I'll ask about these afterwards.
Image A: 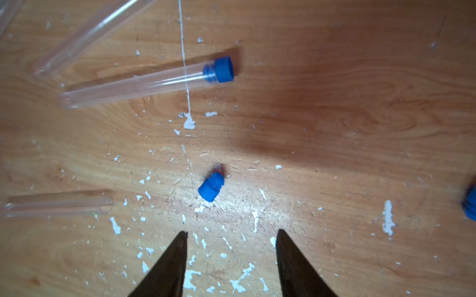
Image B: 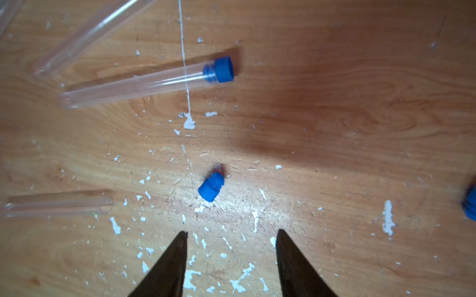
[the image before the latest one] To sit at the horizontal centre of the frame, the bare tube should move right.
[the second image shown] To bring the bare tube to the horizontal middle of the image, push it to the right.
